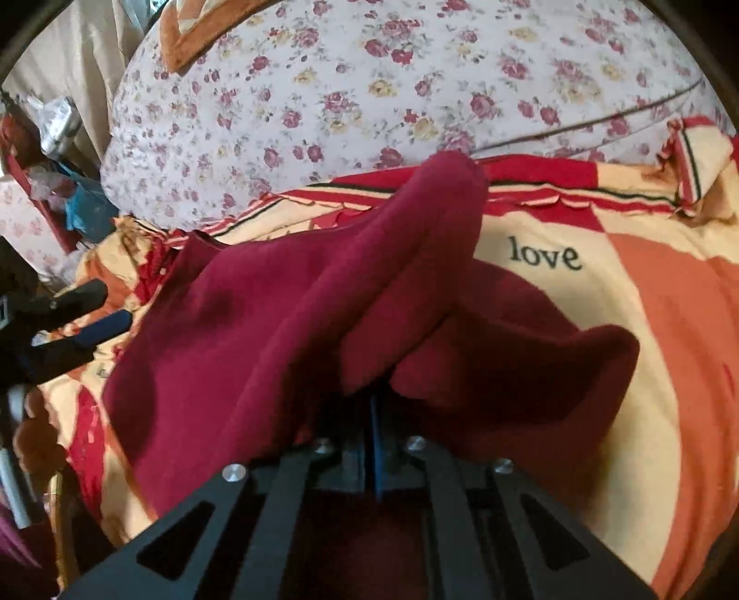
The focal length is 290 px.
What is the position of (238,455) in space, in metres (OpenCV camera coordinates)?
(-0.039, 0.046, 0.080)

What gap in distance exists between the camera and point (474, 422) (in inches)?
4.12

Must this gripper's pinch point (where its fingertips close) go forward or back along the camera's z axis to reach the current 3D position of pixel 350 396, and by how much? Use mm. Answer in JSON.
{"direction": "back", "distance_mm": 25}

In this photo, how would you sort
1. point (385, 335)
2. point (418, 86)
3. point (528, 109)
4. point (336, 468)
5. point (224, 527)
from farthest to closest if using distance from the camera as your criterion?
point (418, 86)
point (528, 109)
point (385, 335)
point (336, 468)
point (224, 527)

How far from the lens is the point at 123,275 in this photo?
1.438 feet

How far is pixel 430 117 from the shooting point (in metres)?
0.220

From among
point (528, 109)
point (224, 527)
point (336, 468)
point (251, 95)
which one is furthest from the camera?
point (251, 95)

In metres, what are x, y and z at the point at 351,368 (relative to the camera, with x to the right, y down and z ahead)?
(-0.002, 0.019, 0.099)

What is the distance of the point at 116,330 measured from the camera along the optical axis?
0.165 meters

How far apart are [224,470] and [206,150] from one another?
0.462 meters

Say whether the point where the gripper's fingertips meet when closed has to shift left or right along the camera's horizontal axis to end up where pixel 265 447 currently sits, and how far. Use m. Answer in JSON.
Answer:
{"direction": "left", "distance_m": 0.030}

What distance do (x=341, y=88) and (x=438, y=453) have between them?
330 millimetres

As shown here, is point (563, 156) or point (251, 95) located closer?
point (563, 156)

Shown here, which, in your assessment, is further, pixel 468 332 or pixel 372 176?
pixel 372 176

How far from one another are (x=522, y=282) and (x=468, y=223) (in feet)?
0.219

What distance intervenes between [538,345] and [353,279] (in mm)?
78

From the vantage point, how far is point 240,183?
347 mm

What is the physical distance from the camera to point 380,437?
0.085 metres

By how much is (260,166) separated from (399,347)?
33.7cm

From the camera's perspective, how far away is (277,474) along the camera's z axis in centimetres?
6.8

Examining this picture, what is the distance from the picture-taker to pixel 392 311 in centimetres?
9.4

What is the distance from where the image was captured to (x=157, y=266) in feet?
1.432

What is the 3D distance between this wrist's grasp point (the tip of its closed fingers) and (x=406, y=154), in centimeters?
23.6

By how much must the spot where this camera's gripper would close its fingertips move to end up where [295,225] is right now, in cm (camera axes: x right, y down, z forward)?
(-7.2, -14.1, 18.2)

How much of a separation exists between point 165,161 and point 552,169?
0.626 m

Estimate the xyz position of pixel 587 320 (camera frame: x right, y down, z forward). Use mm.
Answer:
(126, 3, 117)
